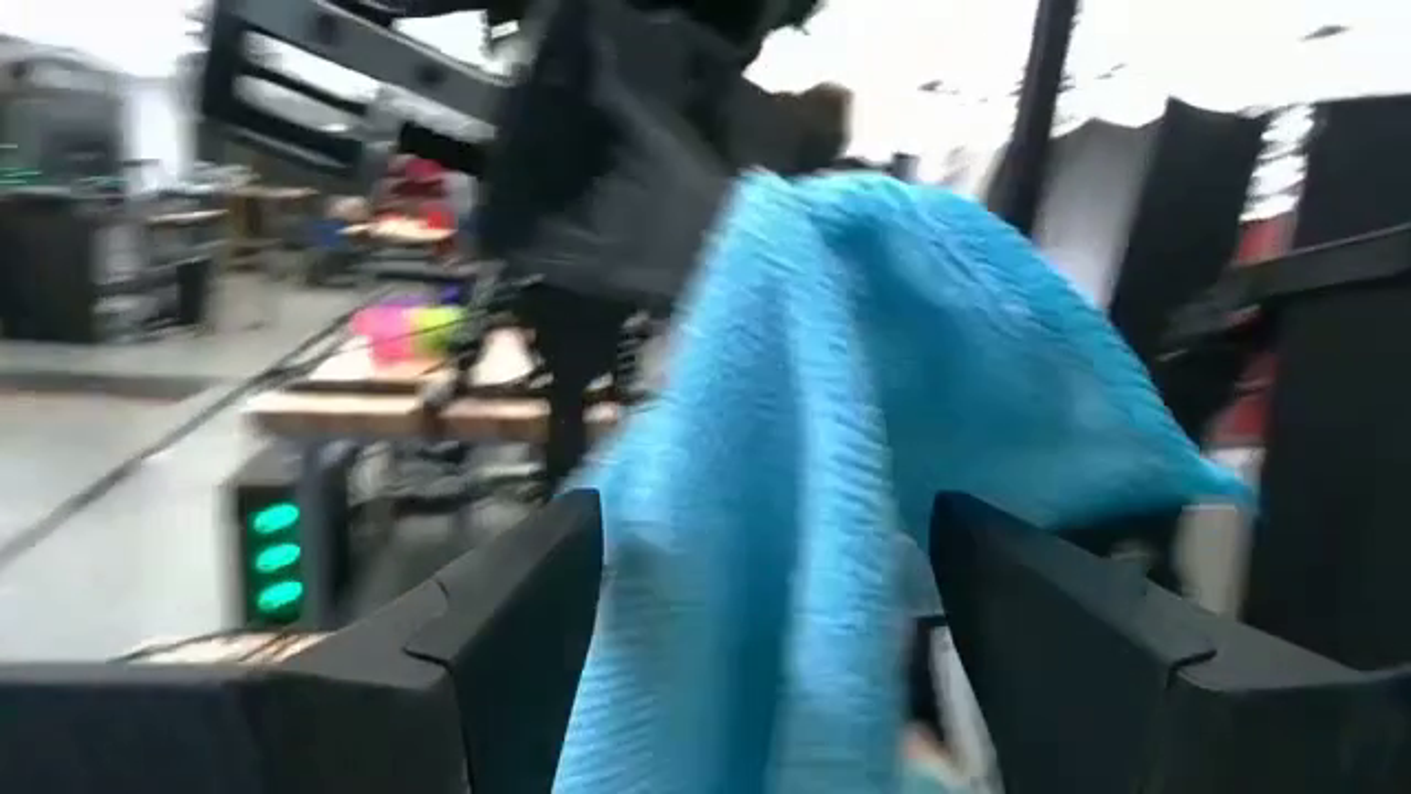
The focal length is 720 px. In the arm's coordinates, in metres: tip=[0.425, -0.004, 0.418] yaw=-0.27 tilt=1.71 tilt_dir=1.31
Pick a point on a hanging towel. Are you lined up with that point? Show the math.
Hanging towel: pixel (858, 442)
Spot straight below the gripper: (776, 527)
Offset right in the picture ≈ 0.010 m
Offset up in the picture ≈ -0.007 m (measured in the arm's xy plane; from this camera angle, the point appears above the landing spot)
Picture right, in the arm's axes = (cos(yaw), sin(yaw)) = (cos(-0.27), sin(-0.27)) = (0.964, -0.267)
Picture up, in the arm's axes = (-sin(yaw), cos(yaw)) = (0.267, 0.964)
Move = offset right × picture right + offset up × picture up = 0.010 × (0.964, -0.267) + (-0.007) × (0.267, 0.964) = (0.008, -0.009) m
Goal = tip + move = (0.425, -0.004) + (0.008, -0.009) = (0.433, -0.013) m
Length of the move = √(0.008² + (-0.009)²) = 0.012 m
Lined up (within 0.02 m)? 0.012 < 0.02, so yes
